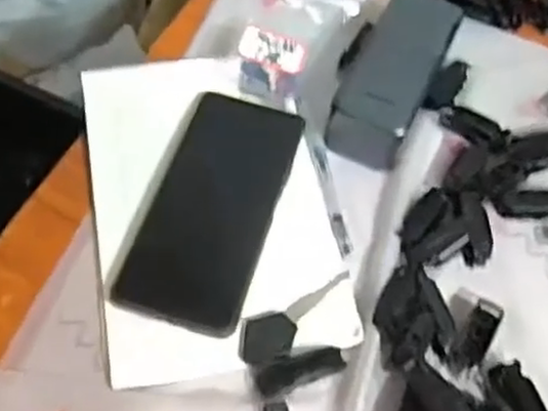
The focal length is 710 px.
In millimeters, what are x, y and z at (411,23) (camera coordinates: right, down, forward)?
(98, -131, 503)

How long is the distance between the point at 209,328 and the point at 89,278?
82mm

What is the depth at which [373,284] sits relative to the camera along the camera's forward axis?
44.5cm

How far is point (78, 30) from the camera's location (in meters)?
1.086

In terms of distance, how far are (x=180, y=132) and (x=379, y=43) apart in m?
0.154

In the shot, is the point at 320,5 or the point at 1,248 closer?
the point at 1,248

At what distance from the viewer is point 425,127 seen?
512 mm

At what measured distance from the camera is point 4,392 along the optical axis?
39.7 cm

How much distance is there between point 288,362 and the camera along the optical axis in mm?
419

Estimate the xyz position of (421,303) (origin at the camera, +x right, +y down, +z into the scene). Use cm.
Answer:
(8.7, 5.7, 42.7)

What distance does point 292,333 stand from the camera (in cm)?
42.4

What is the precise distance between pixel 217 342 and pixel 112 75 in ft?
0.682

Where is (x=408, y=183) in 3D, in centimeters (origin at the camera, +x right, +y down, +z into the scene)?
(9.1, -1.5, 48.6)

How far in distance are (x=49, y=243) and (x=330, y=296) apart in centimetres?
18.0

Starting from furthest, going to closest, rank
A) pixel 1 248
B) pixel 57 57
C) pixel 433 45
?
pixel 57 57, pixel 433 45, pixel 1 248

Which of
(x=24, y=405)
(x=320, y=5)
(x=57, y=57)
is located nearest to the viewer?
(x=24, y=405)

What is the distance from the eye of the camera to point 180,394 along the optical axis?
410mm

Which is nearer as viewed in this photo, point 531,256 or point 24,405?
point 24,405

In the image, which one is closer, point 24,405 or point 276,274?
point 24,405

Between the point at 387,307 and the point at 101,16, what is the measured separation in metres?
0.845

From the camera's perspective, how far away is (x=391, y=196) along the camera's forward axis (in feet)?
1.578

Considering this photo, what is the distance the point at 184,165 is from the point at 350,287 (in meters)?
0.134

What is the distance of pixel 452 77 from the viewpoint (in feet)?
1.713
